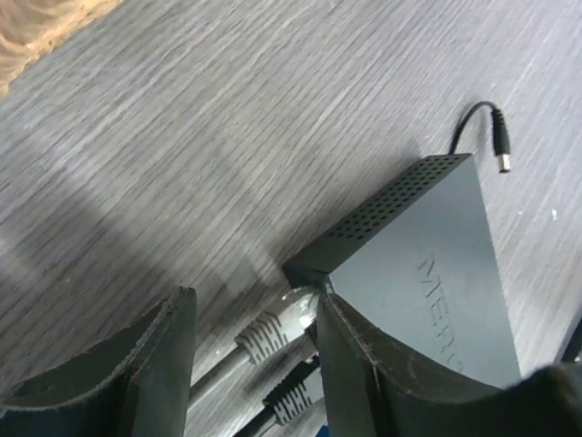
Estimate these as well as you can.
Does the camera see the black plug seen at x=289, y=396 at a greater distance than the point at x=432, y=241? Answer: No.
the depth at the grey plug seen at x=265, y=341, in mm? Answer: Approx. 153 mm.
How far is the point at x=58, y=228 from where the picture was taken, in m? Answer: Approx. 0.125 m.
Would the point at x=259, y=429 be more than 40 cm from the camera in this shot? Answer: No.
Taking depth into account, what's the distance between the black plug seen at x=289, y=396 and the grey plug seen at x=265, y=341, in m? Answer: Approx. 0.028 m.
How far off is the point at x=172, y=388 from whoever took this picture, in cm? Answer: Approx. 10.7 cm.
